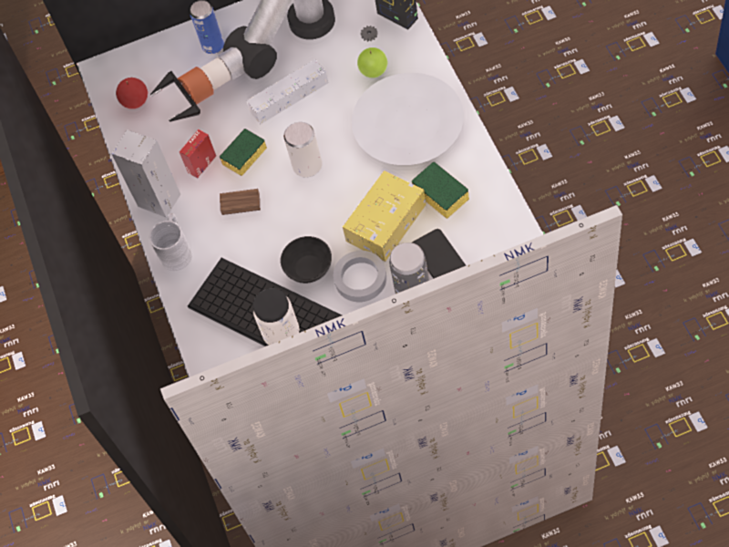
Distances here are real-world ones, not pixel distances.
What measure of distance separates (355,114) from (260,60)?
244mm

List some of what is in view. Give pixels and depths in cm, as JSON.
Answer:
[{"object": "sponge", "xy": [441, 190], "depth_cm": 276.4}, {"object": "box", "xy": [198, 153], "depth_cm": 285.0}]

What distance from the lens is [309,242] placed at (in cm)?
275.4

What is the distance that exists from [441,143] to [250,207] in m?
0.435

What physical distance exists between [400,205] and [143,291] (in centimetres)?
135.7

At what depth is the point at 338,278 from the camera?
270.9 centimetres

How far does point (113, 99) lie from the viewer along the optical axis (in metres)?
3.031

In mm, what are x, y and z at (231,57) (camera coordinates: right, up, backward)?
(-292, 475, -2911)

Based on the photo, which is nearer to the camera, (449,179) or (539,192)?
(449,179)

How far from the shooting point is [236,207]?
9.263 ft

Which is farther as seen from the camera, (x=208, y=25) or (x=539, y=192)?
(x=539, y=192)

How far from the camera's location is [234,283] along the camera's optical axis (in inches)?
107.84

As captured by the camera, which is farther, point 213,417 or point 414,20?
point 414,20

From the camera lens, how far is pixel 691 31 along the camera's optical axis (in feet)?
13.412

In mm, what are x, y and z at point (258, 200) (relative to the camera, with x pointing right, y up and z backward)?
(-227, 157, -2827)

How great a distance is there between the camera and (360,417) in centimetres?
245.0

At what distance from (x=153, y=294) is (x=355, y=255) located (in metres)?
1.277

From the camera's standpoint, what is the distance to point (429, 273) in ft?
8.914
